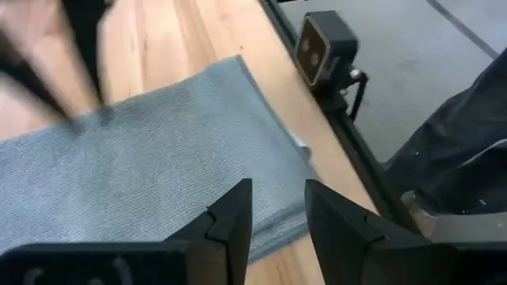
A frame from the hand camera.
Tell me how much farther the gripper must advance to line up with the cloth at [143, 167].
6.9 cm

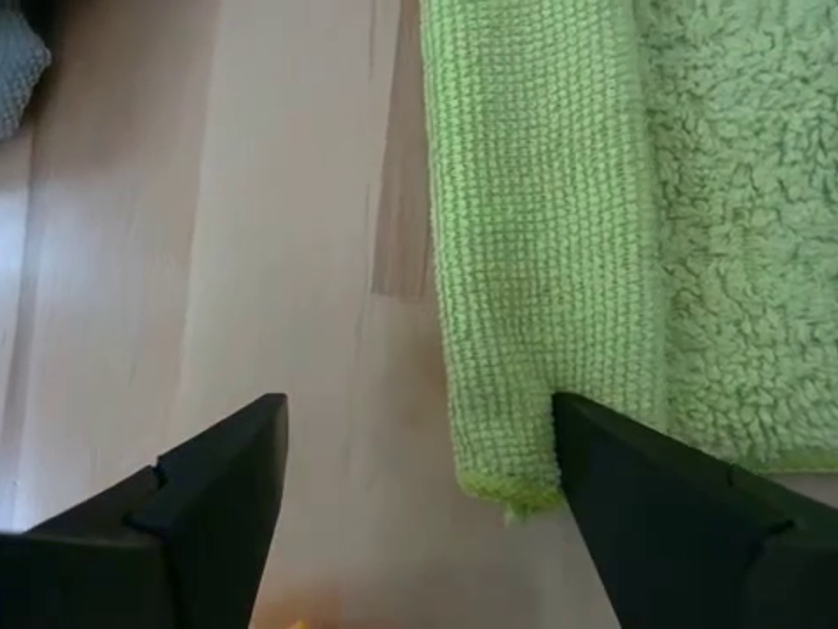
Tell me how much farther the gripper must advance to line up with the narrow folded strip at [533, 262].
0.5 cm

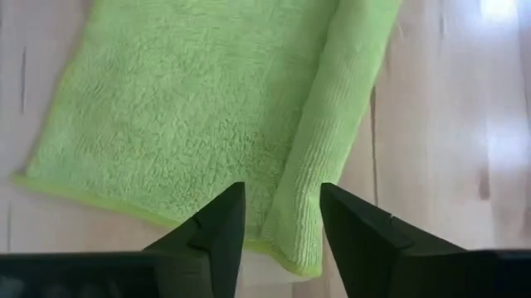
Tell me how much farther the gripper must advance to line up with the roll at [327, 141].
6.2 cm

